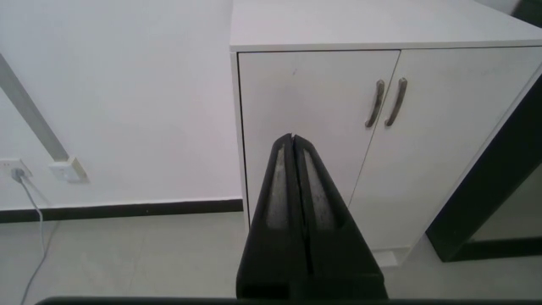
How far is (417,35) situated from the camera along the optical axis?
1.568ft

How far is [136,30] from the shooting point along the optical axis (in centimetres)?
70.3

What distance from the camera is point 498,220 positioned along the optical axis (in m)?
0.908

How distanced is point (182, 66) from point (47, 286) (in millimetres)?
939

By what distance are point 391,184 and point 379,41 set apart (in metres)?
0.388

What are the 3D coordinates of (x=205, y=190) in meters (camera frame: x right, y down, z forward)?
(-0.260, 0.140, 1.127)

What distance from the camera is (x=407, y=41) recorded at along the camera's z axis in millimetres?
455

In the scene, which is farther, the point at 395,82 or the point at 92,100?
the point at 92,100

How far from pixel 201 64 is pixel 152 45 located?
0.133 meters

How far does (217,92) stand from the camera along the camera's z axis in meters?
0.833

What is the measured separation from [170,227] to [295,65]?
944 mm

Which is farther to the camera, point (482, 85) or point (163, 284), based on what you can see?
point (163, 284)

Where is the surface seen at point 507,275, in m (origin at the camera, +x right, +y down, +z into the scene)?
(0.916, 0.461, 1.052)

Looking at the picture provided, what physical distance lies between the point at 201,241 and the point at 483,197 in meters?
0.998

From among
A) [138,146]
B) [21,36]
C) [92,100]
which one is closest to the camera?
[21,36]

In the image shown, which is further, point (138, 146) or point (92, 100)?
point (138, 146)

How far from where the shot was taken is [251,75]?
1.522ft

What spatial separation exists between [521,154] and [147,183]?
120.4 cm

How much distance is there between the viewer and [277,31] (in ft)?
1.538

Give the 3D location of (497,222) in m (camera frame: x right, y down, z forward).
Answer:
(0.761, 0.222, 0.912)

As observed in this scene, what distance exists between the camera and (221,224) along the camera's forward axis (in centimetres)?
116.9

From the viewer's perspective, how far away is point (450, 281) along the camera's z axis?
1032 mm

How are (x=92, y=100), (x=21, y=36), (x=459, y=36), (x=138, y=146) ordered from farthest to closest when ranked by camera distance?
1. (x=138, y=146)
2. (x=92, y=100)
3. (x=21, y=36)
4. (x=459, y=36)
